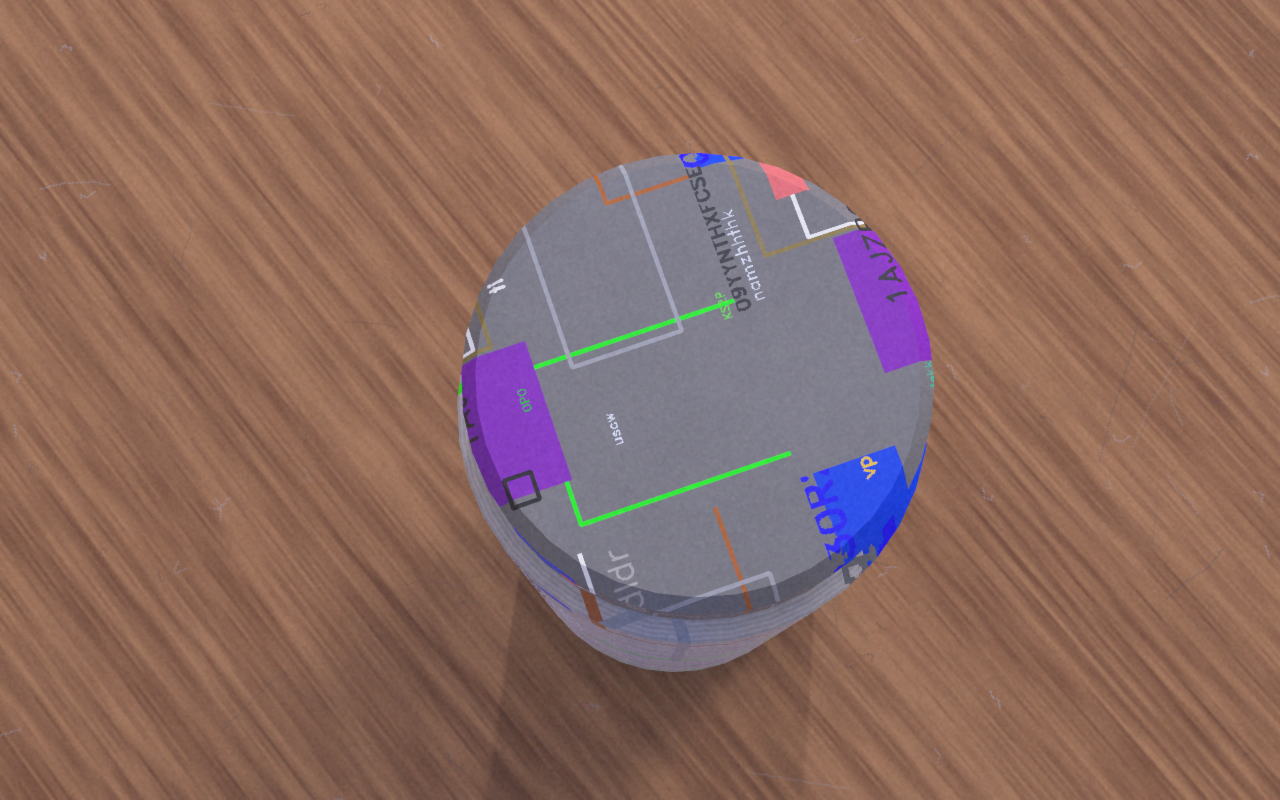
Tell me how far into the scene point (272, 375) sits, measured from the camera. Answer in cm. Number only.
34.9
Tell me how far into the scene the jar at pixel (694, 405) sits, measured from the camera. Answer in cm. Number only.
19.1
Tell me how far into the scene point (835, 510) sits, measured from the camera. Answer in cm. Number only.
18.8
Tell me how far into the scene point (885, 234) sits, measured from the camera. Answer in cm. Number only.
35.5
Tell me how far into the scene point (611, 617) sits, measured from the camera. Answer in cm. Number only.
20.4
Tell me how far into the scene point (733, 582) sits, measured from the camera. Answer in cm. Number only.
18.7
How far from the camera would you say point (863, 255) is, in cm? Number only.
19.5
Estimate the distance between the camera and point (575, 224). Answer in cm. Number only.
19.6
